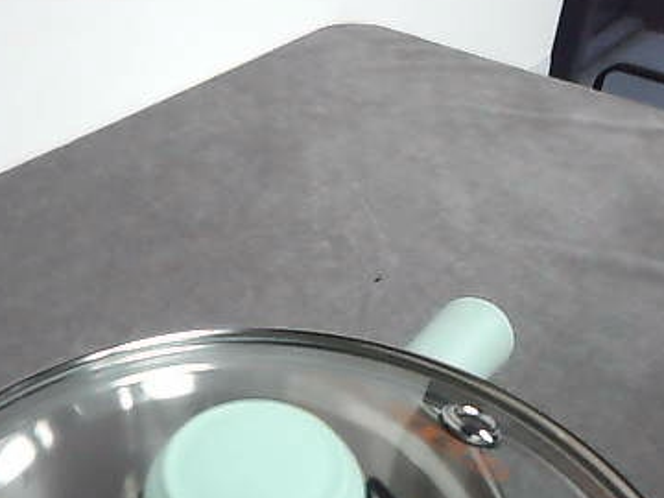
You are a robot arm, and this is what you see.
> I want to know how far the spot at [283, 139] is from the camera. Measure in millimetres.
692 millimetres.
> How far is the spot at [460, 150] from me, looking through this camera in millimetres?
696 millimetres.
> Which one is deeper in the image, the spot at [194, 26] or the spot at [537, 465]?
The spot at [194, 26].
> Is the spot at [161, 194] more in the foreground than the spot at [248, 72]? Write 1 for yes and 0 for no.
1
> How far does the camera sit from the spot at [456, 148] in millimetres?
699 millimetres.
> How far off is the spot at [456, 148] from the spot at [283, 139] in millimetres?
140 millimetres.
